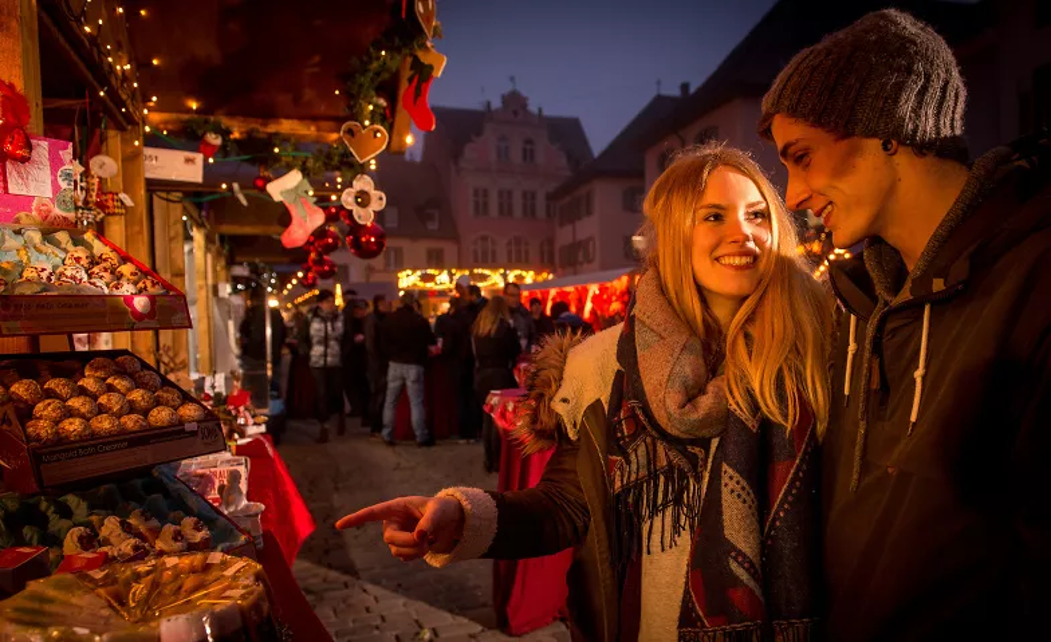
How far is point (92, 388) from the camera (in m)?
1.983
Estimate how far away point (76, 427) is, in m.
1.777
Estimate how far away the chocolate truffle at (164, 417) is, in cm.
199.6
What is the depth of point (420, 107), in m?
4.371
